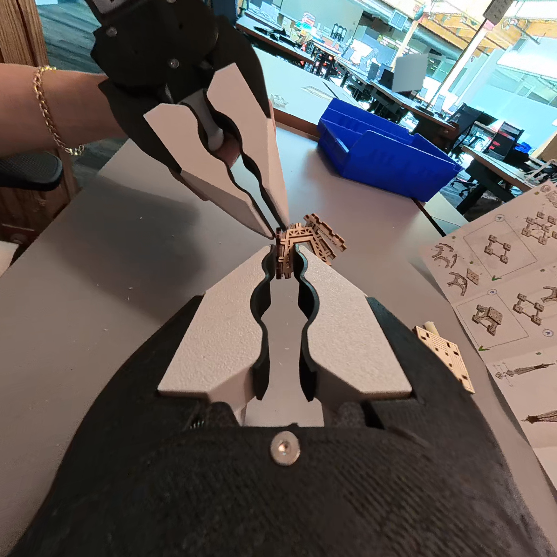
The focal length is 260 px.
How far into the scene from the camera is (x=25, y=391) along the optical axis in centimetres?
14.4

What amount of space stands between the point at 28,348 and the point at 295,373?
0.564 ft

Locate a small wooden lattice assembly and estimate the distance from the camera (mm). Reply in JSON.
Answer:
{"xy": [313, 238], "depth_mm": 150}

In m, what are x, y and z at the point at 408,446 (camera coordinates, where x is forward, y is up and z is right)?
(0.050, -0.033, 0.025)

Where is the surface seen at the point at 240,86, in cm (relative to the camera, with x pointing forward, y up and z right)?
(14.6, 11.3, -2.2)

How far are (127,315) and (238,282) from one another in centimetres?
13.1

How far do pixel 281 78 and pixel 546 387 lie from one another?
117.8 cm

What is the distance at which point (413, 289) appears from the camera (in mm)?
346

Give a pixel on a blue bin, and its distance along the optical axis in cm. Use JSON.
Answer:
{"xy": [385, 162], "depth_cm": 51.9}

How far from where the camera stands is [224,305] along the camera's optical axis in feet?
0.298

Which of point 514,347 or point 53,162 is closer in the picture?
point 514,347

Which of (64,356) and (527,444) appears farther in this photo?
(527,444)

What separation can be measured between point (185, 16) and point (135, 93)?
0.053 metres

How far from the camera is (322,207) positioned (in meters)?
0.412

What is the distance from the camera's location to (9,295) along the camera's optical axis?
173 millimetres

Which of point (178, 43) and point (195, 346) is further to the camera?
point (178, 43)

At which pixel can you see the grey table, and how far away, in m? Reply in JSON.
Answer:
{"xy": [112, 261], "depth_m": 0.215}

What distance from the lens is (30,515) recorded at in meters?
0.119

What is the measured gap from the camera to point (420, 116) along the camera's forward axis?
2790 mm

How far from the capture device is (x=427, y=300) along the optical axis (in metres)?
0.341
